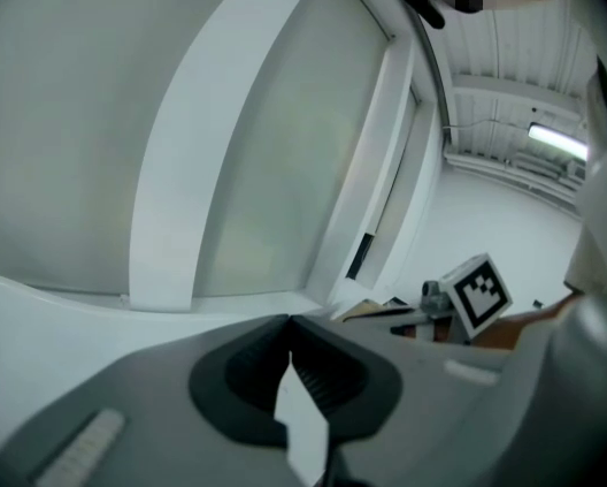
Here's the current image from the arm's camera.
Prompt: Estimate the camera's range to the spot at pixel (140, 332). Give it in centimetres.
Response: about 38.4 cm

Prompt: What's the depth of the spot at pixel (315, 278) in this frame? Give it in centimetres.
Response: about 123.1 cm

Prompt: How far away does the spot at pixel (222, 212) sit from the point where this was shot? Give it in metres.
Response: about 0.652 m

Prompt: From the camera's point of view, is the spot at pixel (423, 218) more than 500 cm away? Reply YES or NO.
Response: NO

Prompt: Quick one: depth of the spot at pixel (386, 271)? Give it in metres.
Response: about 1.934 m

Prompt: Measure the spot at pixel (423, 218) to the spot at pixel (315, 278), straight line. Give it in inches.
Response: about 86.4 in

